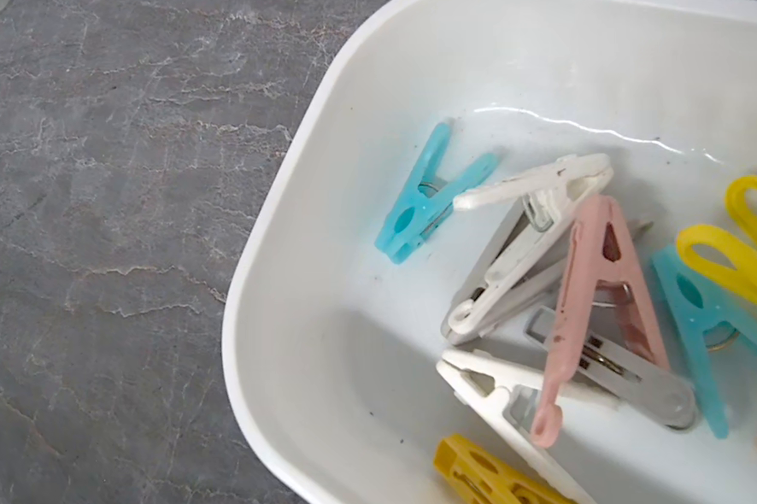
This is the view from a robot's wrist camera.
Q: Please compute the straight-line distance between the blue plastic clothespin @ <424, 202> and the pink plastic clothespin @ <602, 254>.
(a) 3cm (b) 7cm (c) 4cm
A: b
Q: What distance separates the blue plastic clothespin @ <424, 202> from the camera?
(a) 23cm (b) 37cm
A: a
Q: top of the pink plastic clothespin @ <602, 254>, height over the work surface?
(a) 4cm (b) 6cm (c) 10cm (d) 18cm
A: a
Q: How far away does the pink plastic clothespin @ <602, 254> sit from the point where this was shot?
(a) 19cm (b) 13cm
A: a
